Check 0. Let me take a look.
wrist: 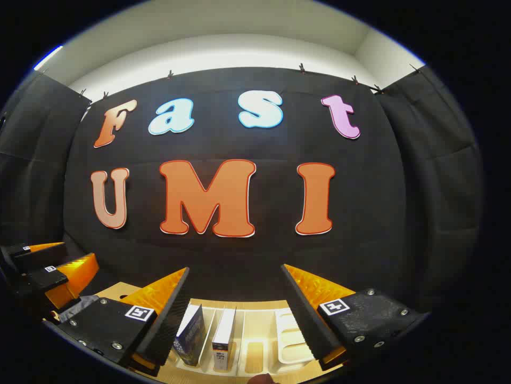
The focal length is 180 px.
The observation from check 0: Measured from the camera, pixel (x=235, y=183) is 0.58 meters away.
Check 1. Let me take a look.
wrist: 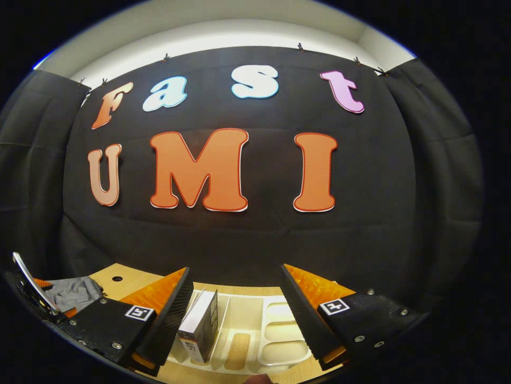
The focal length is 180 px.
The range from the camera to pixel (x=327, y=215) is 0.54 meters.
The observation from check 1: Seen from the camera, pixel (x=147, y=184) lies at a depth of 0.55 meters.
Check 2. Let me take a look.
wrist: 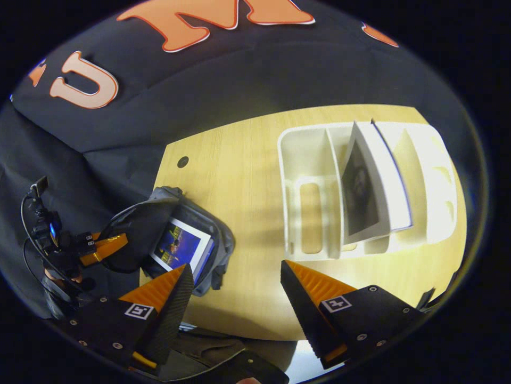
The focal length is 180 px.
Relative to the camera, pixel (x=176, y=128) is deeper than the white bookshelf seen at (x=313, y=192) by 0.18 meters.
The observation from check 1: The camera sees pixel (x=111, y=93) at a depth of 0.53 meters.
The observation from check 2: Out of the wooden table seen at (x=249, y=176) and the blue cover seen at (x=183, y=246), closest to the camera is the blue cover.
